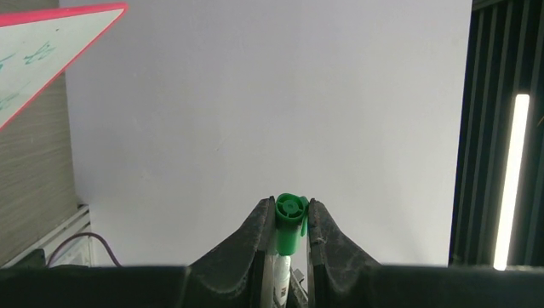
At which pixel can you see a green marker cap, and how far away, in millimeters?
(290,222), 140 millimeters

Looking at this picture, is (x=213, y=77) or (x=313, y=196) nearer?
(x=213, y=77)

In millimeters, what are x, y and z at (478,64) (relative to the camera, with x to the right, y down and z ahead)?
(1615, -703, 2777)

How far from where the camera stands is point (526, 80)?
2.326m

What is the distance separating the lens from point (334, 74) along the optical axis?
0.836m

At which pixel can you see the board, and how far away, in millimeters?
[14, 58], 310 millimeters

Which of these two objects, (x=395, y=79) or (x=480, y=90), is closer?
(x=395, y=79)

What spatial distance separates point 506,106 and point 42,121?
2717mm

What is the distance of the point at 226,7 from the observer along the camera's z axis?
0.809 meters

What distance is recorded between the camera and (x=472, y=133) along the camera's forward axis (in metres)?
2.849

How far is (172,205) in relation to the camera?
0.889 metres

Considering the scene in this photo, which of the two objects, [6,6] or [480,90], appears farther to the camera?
[480,90]

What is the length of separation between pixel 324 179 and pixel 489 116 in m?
2.307

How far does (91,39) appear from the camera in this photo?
45.8cm

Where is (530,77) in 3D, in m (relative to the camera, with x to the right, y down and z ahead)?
(1.705, -0.502, 2.307)

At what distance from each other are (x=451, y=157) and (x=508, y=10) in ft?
7.272

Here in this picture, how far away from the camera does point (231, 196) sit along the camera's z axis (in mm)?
886

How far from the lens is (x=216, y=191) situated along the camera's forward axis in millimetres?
884

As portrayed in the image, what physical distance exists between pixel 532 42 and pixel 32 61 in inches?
109.97
